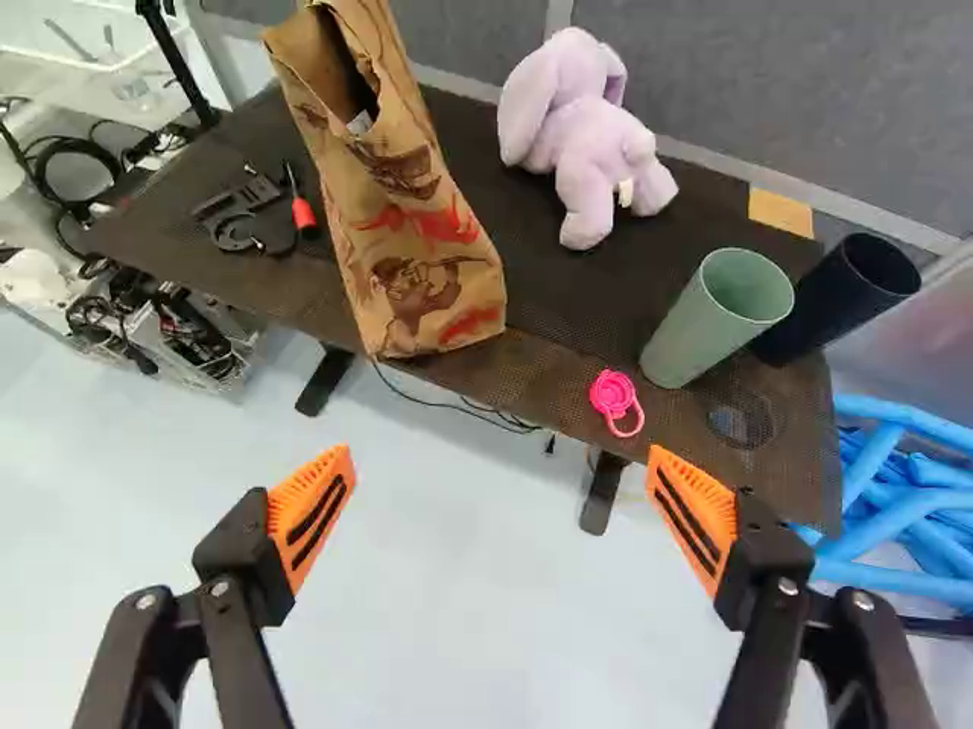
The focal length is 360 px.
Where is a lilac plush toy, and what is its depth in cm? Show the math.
Location: (587, 128)
Endpoints: (531, 52), (613, 206)
Apparent size = √((613 − 531)² + (206 − 52)²) = 174 px
Actual size ≈ 24.8 cm
Depth = focal length × actual size ÷ apparent size = 360 × 24.8 ÷ 174 = 51.3 cm
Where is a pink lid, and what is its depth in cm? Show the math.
Location: (613, 395)
Endpoints: (597, 375), (638, 431)
Apparent size = √((638 − 597)² + (431 − 375)²) = 69 px
Actual size ≈ 8.9 cm
Depth = focal length × actual size ÷ apparent size = 360 × 8.9 ÷ 69 = 46.4 cm
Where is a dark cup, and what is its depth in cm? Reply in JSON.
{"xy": [836, 296], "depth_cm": 40.1}
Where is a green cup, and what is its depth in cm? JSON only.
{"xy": [718, 316], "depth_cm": 34.6}
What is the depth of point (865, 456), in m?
1.00
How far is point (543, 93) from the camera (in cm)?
51.5
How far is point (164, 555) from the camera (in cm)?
89.5
